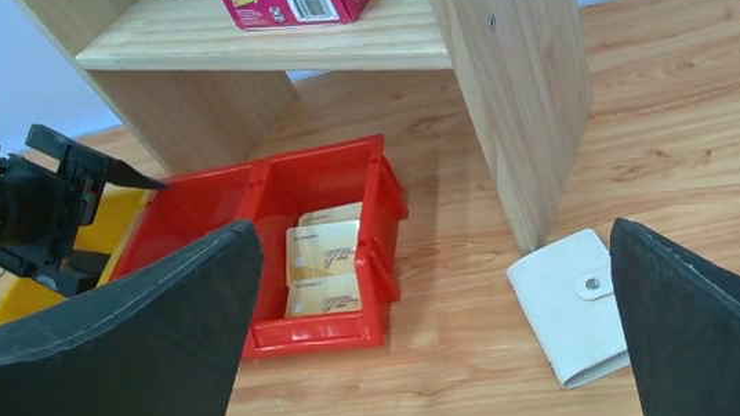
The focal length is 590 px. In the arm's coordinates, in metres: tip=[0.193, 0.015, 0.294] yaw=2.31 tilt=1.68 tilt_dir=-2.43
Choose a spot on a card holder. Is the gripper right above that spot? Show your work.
Card holder: at (559, 278)
Going straight down, the gripper lands: below the image
Gap right in the image ≈ 0.020 m
Gap up in the image ≈ 0.164 m
Image right, in the arm's axes = (cos(yaw), sin(yaw)) = (cos(2.31), sin(2.31)) = (-0.674, 0.739)
Image up, in the arm's axes = (-sin(yaw), cos(yaw)) = (-0.739, -0.674)
Move = gap right × image right + gap up × image up = 0.020 × (-0.674, 0.739) + 0.164 × (-0.739, -0.674) = (-0.135, -0.096) m
New position = tip + move = (0.193, 0.015) + (-0.135, -0.096) = (0.058, -0.081) m
Distance to move = √((-0.135)² + (-0.096)²) = 0.166 m
Lined up (within 0.02 m)? 0.166 ≥ 0.02, so no
